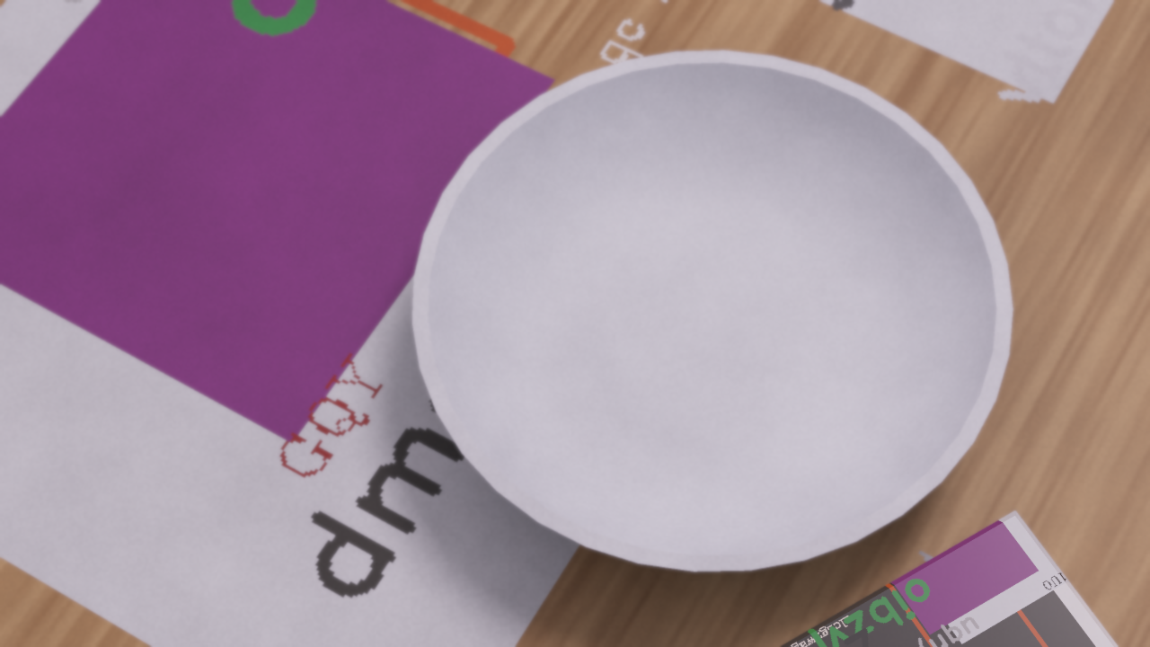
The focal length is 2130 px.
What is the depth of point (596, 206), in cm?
43.1
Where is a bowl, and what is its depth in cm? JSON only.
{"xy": [712, 311], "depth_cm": 42.1}
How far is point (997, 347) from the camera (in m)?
0.395
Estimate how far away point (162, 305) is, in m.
0.431
